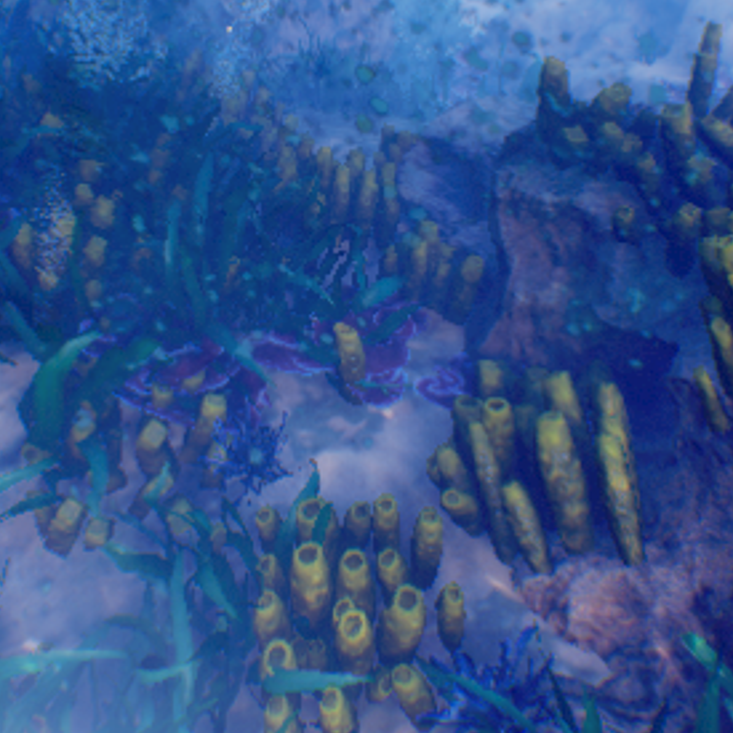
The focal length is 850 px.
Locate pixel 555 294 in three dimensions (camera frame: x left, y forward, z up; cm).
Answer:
(-113, 526, 47)

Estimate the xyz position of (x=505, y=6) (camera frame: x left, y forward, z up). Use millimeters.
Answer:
(-3527, 20675, 9192)

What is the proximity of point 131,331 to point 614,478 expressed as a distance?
2609mm

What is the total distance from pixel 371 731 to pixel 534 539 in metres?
1.12

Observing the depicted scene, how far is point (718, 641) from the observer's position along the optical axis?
146 inches

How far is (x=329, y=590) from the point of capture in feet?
13.4

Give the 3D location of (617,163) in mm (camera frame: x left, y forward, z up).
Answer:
(-1493, 5080, 1239)

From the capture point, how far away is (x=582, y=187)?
5.14 m

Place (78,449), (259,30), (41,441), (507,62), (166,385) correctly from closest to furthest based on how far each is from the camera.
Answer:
(41,441), (78,449), (166,385), (259,30), (507,62)

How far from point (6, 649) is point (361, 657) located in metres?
1.74

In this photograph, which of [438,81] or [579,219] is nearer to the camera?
[579,219]

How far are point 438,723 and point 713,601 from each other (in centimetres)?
132

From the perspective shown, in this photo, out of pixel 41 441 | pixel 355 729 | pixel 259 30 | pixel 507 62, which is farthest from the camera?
pixel 507 62

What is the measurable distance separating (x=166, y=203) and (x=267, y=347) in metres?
1.35

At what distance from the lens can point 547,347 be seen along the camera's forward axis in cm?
543

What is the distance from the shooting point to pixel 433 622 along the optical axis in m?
4.34

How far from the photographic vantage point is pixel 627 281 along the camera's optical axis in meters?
5.01

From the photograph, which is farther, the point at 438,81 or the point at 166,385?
the point at 438,81

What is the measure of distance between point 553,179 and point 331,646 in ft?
9.77

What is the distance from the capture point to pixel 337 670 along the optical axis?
4105mm

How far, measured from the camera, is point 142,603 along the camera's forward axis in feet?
14.0

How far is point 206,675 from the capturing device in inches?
159

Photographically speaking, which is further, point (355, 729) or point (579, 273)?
point (579, 273)
